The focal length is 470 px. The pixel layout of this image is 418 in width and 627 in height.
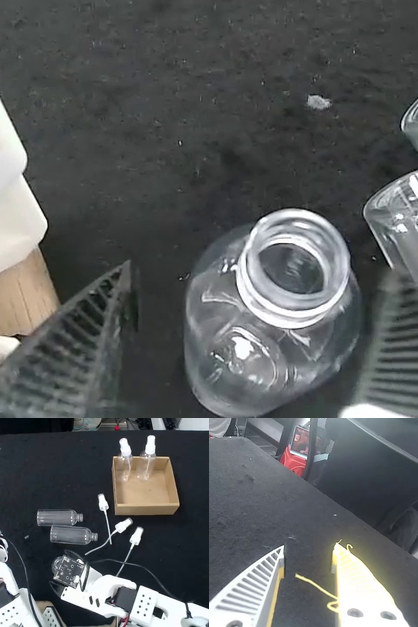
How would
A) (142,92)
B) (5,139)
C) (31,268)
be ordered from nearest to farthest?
(5,139) < (31,268) < (142,92)

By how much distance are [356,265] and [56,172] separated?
14.3 cm

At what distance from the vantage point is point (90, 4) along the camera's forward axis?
0.279 m

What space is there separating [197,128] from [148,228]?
0.200ft

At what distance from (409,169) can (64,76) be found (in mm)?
181

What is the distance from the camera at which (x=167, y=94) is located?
9.83 inches

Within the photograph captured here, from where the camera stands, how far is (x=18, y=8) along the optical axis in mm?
274

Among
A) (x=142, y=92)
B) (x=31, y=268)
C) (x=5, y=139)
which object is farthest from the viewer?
(x=142, y=92)

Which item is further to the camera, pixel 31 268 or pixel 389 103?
pixel 389 103

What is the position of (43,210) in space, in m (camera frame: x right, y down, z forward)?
(-0.075, 0.001, 0.213)

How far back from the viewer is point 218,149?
0.235 meters

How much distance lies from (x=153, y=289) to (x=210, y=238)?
0.114ft

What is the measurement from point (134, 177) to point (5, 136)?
4.35 inches

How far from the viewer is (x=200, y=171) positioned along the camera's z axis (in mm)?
228

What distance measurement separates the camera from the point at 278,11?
285mm

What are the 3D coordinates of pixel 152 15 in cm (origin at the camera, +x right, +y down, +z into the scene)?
(-3.3, -11.3, 27.7)

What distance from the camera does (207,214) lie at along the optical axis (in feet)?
0.713

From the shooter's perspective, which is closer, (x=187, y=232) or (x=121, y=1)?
(x=187, y=232)

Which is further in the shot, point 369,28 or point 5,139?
point 369,28

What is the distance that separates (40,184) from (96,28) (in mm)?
105

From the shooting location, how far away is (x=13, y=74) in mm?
249

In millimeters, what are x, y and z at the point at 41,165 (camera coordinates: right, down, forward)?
(-80, -21, 224)

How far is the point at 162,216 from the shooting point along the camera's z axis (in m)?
0.215
